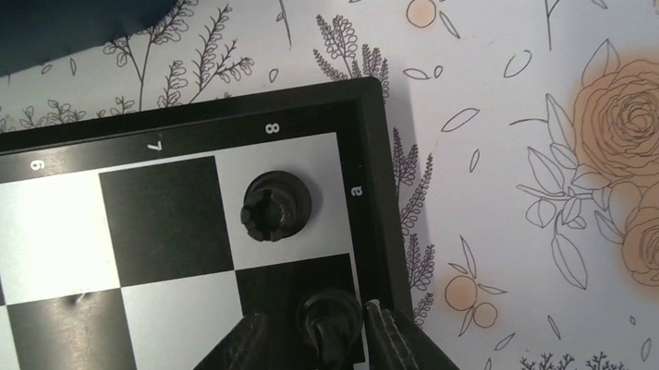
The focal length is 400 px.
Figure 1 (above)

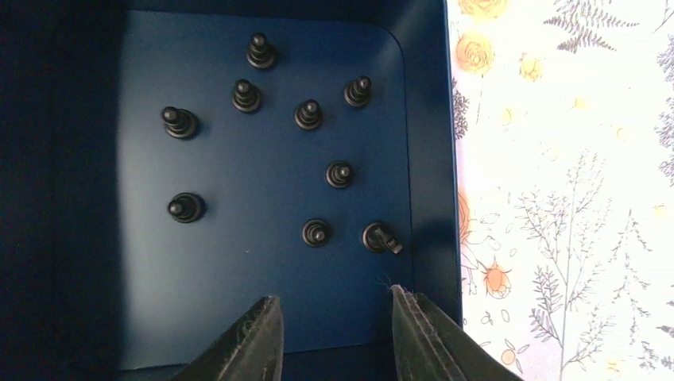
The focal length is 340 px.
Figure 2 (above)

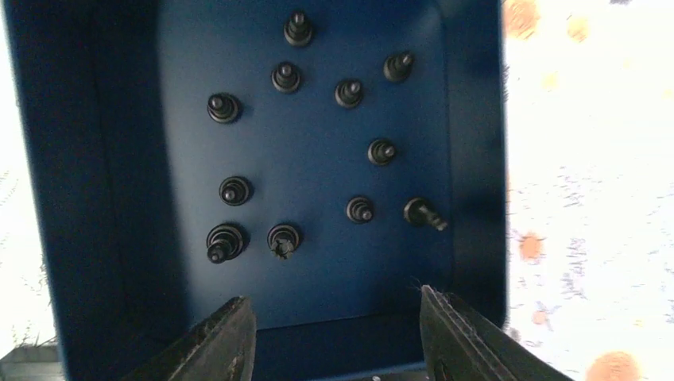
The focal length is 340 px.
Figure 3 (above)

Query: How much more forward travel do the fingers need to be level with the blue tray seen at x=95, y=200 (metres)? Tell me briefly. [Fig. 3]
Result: Approx. 0.067 meters.
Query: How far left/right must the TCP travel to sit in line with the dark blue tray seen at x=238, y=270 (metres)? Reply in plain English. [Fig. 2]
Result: Roughly 0.057 meters to the left for the dark blue tray seen at x=238, y=270.
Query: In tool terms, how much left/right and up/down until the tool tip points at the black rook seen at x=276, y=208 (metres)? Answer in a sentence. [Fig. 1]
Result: 0.013 meters to the left and 0.026 meters up should do it.
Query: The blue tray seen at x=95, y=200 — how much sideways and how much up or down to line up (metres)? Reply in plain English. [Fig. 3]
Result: Needs 0.117 meters to the left and 0.001 meters up to point at the blue tray seen at x=95, y=200.
